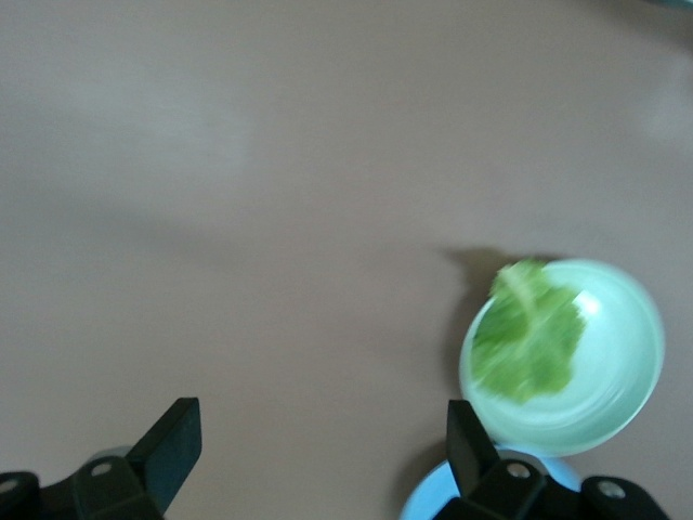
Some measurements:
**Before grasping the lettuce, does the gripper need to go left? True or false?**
False

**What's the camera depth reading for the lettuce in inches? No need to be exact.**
Approximately 16 inches

